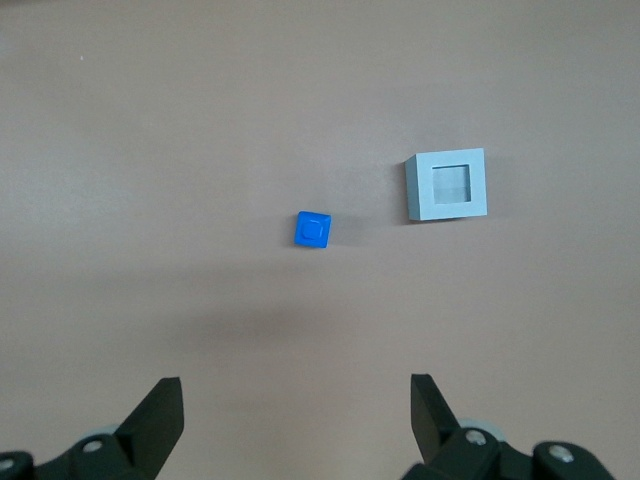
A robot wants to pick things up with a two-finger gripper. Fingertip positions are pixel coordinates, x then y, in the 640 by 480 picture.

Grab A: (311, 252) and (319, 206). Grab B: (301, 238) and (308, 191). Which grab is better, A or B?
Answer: A

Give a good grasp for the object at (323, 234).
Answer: [[290, 225], [336, 232]]

